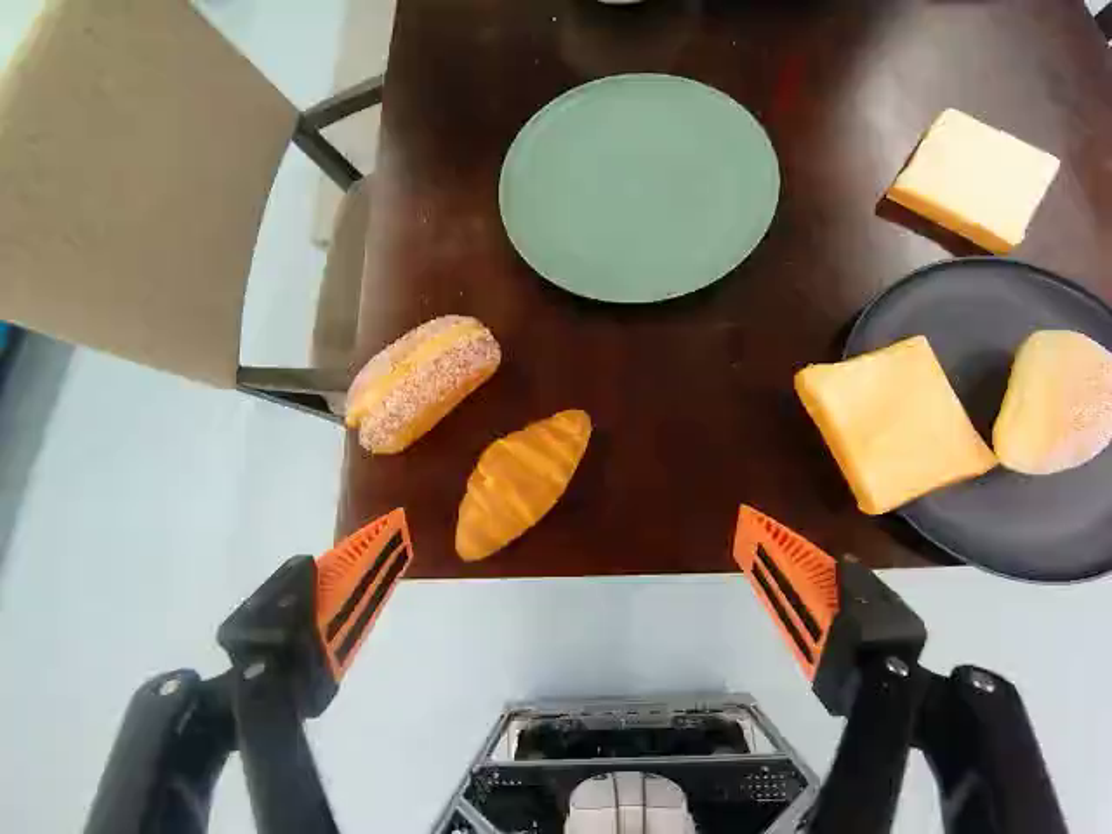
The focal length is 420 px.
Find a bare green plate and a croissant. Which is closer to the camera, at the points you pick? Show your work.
Bare green plate: at (638, 188), depth ≈ 38.7 cm
Croissant: at (523, 487), depth ≈ 29.8 cm
Compare the depths: 29.8 < 38.7
Closer: croissant
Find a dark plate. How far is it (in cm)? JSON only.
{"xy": [1041, 544], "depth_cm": 28.7}
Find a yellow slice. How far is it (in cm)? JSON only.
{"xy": [893, 426], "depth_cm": 29.1}
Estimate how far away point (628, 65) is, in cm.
43.2
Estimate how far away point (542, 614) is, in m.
1.00
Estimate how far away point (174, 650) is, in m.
1.07
